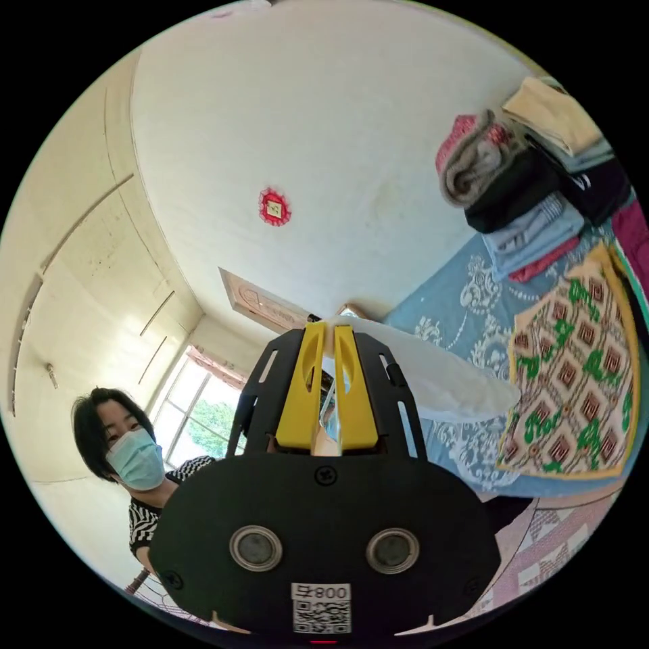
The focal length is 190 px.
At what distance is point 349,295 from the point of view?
1651 millimetres

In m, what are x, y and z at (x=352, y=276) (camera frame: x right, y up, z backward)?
(0.207, 0.430, -1.453)

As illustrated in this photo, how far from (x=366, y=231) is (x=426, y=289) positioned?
0.543 m

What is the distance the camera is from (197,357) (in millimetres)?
3524

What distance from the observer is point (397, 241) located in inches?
41.59

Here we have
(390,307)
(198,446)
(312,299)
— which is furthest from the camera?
(198,446)

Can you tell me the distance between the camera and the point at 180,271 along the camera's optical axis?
2.562 metres

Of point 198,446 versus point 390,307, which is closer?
point 390,307

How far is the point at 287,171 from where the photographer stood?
0.887 meters

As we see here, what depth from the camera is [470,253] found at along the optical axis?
0.787m

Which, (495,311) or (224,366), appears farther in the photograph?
(224,366)

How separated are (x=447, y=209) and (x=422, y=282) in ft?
1.797

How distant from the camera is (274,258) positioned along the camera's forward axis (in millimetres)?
1612

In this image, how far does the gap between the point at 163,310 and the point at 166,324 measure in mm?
340

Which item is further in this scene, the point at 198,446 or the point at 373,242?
the point at 198,446

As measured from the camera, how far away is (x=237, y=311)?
3048 mm

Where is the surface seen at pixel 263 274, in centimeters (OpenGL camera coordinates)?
(-66.5, 60.0, -187.7)

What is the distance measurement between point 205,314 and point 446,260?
4562mm

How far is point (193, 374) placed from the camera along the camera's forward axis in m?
3.572

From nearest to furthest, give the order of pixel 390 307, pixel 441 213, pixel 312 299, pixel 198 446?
pixel 441 213 → pixel 390 307 → pixel 312 299 → pixel 198 446

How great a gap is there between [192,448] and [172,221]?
14.135 ft

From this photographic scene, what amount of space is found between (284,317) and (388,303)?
5.429ft

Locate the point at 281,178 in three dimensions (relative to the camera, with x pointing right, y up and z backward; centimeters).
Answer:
(-28.0, 95.3, -93.6)
